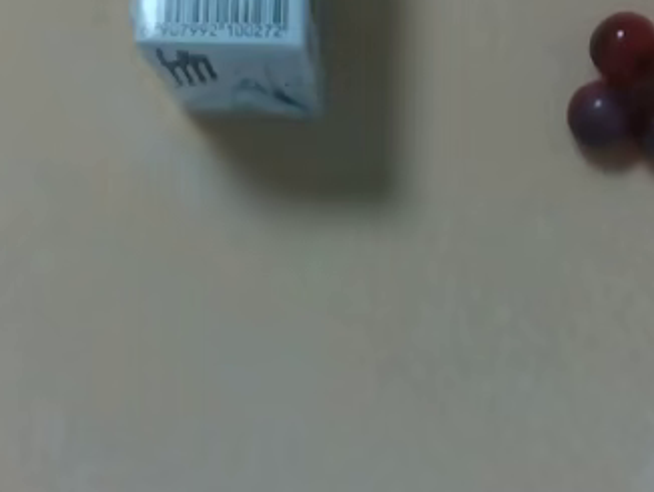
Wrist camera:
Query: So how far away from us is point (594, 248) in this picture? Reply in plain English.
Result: Somewhere near 33.9 cm.
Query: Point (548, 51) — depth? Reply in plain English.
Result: 34.9 cm from the camera.
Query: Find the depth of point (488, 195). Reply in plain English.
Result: I'd say 34.2 cm.
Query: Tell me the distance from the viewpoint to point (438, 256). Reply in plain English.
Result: Maybe 34.0 cm.
